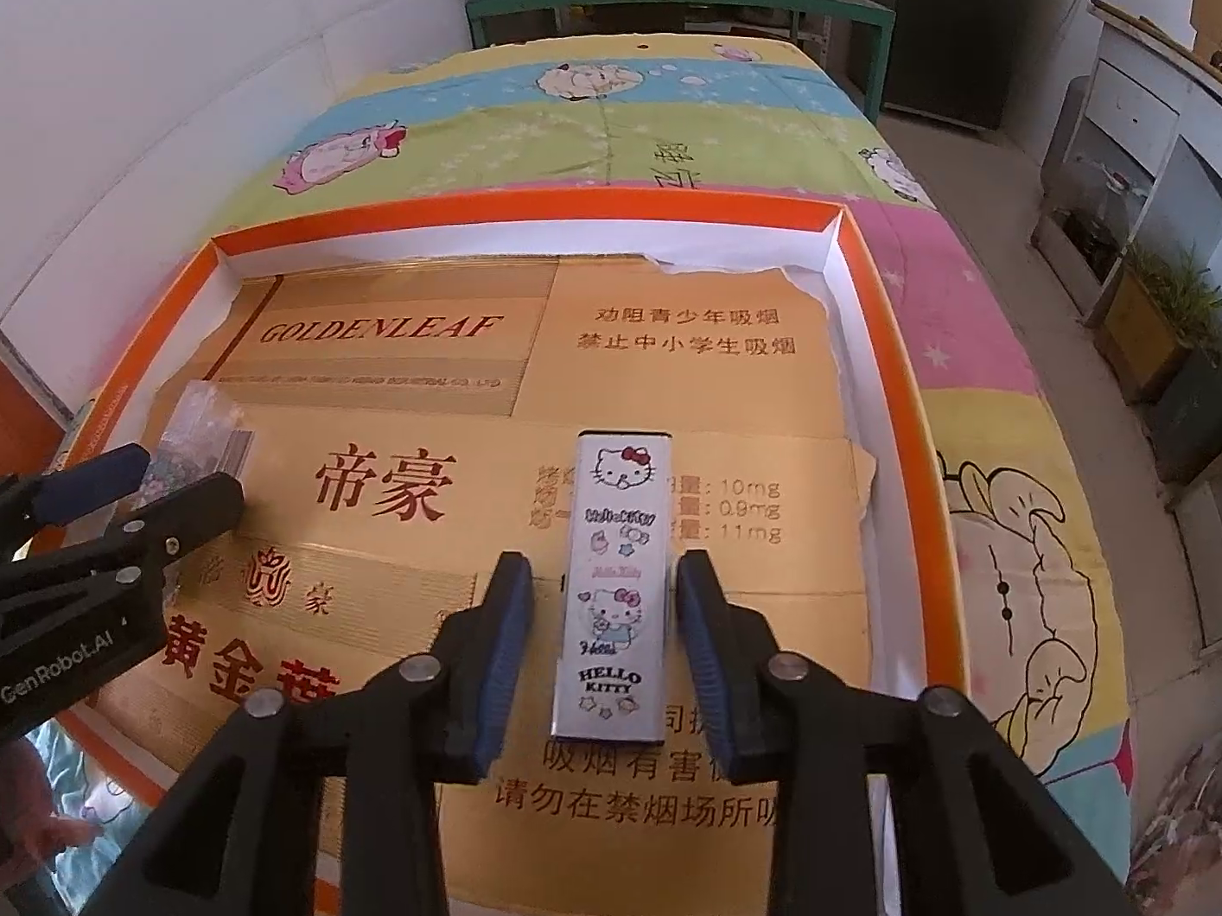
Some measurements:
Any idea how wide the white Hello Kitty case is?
0.024 meters.
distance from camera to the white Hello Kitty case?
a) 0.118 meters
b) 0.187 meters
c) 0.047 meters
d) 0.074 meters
a
